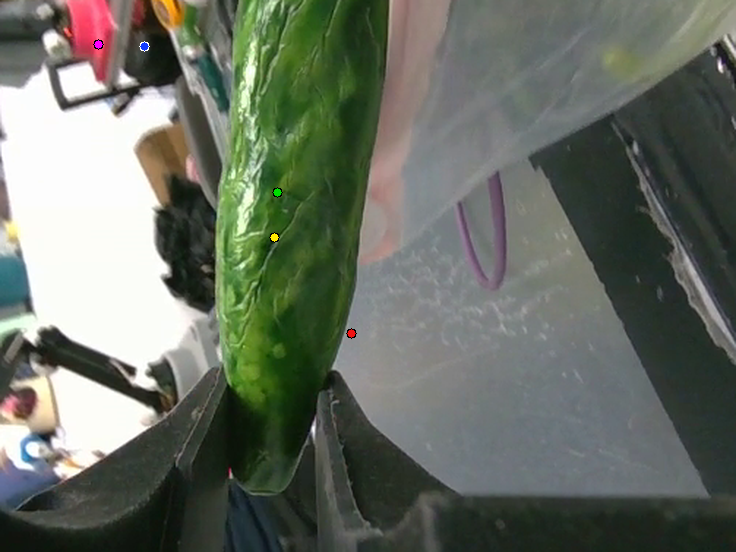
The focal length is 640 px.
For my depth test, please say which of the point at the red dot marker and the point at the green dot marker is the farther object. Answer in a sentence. Between the point at the red dot marker and the point at the green dot marker, the one lying at greater depth is the point at the red dot marker.
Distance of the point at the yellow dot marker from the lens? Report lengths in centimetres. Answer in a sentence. The point at the yellow dot marker appears at a camera distance of 11.9 cm.
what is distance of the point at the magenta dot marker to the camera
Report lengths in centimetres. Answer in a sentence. The point at the magenta dot marker lies at roughly 123.1 cm from the camera.
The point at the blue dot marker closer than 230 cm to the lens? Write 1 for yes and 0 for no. 1
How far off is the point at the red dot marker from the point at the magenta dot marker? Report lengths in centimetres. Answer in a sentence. The direct distance between the point at the magenta dot marker and the point at the red dot marker works out to 93.1 cm.
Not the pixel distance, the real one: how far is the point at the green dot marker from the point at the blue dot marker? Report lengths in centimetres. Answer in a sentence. The Euclidean distance from the point at the green dot marker to the point at the blue dot marker measures 149.5 cm.
